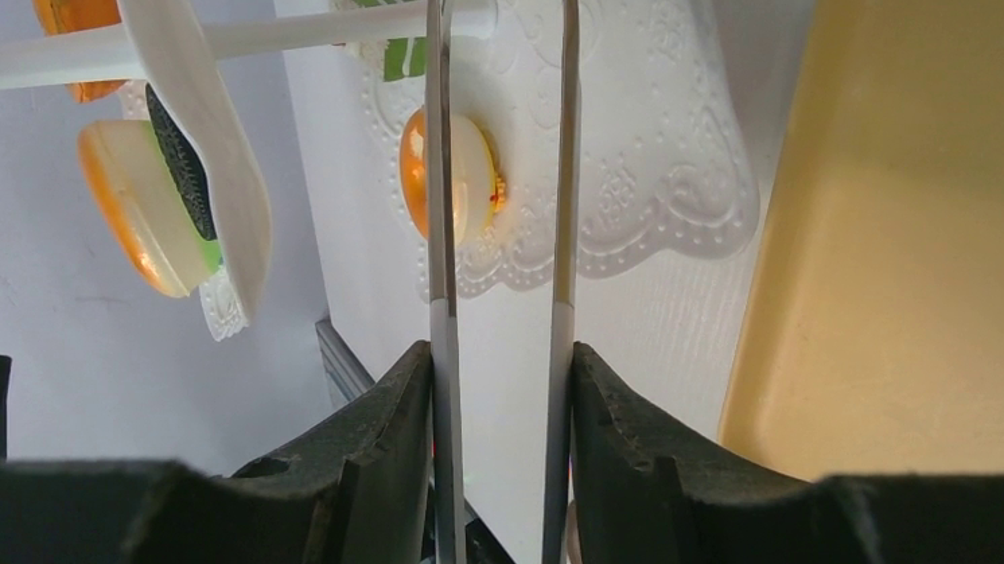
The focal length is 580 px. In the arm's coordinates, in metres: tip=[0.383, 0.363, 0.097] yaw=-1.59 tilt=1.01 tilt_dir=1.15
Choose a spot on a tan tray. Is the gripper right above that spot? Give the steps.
Tan tray: pixel (903, 373)
Spot straight below the gripper: (712, 262)
Offset right in the image ≈ 0.062 m
Offset up in the image ≈ -0.003 m
Image right, in the arm's axes = (cos(yaw), sin(yaw)) = (cos(-1.59), sin(-1.59)) = (-0.019, -1.000)
Image up, in the arm's axes = (-sin(yaw), cos(yaw)) = (1.000, -0.019)
Move = offset right × image right + offset up × image up = 0.062 × (-0.019, -1.000) + (-0.003) × (1.000, -0.019) = (-0.004, -0.062) m
Goal = tip + move = (0.383, 0.363) + (-0.004, -0.062) = (0.379, 0.301) m
Length of the move = √((-0.004)² + (-0.062)²) = 0.062 m
Lined up (within 0.02 m)? 0.062 ≥ 0.02, so no
